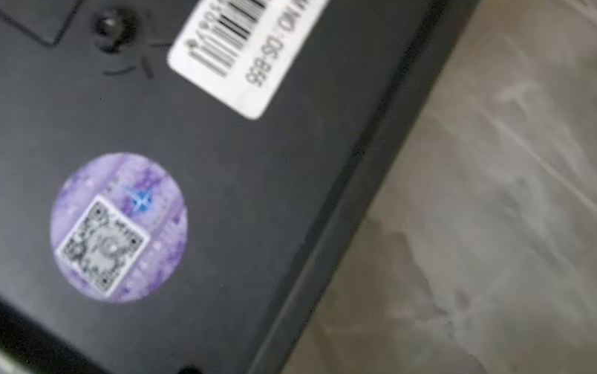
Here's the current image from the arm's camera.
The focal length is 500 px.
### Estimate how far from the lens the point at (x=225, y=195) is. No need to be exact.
0.09 m

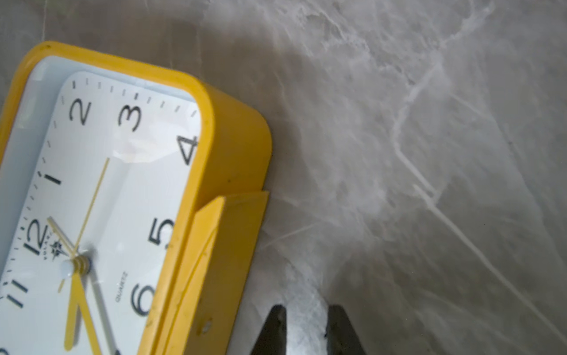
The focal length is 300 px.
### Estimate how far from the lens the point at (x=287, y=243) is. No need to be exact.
0.12 m

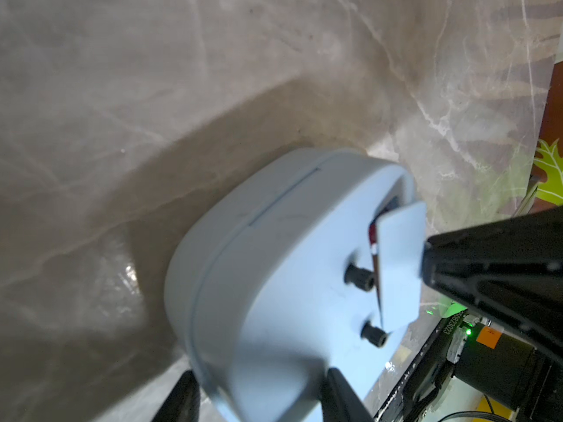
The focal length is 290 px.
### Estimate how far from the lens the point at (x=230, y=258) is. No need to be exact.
0.08 m

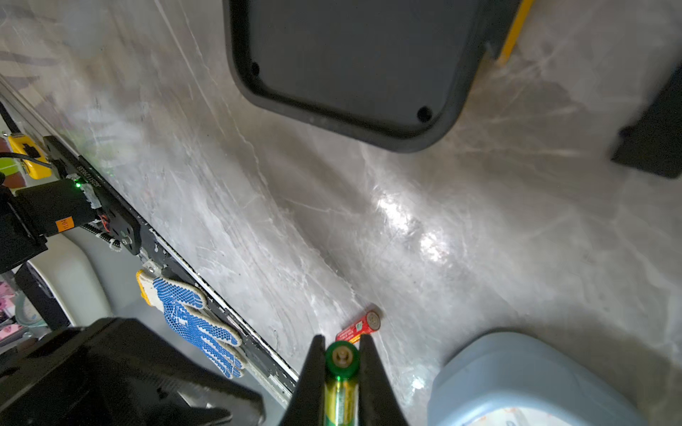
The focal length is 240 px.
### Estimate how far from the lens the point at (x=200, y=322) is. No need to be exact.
0.34 m

